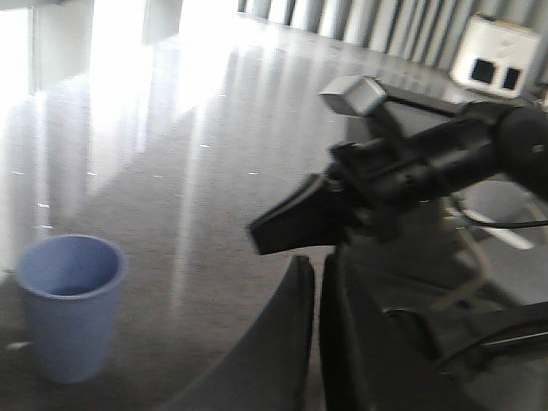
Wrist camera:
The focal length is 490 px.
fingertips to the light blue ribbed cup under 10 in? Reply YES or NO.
NO
